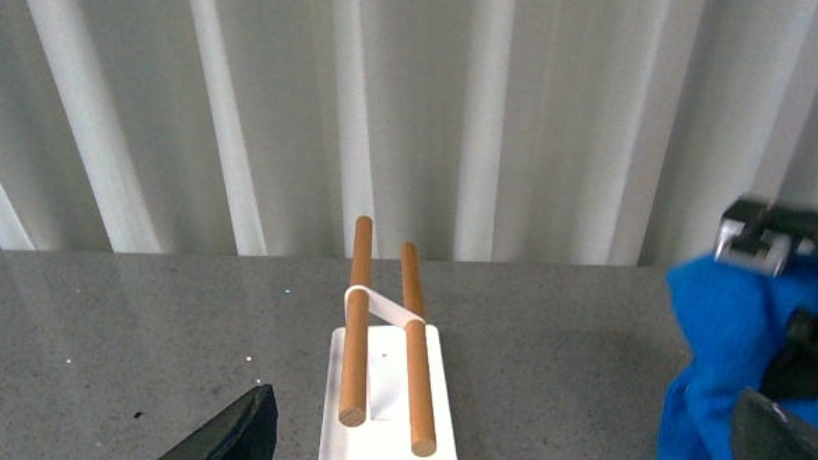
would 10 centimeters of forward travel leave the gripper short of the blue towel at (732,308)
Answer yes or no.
Yes.
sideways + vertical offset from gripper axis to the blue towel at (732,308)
Right by 14.4 centimeters / down by 8.7 centimeters.
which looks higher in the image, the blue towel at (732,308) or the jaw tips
The blue towel at (732,308).
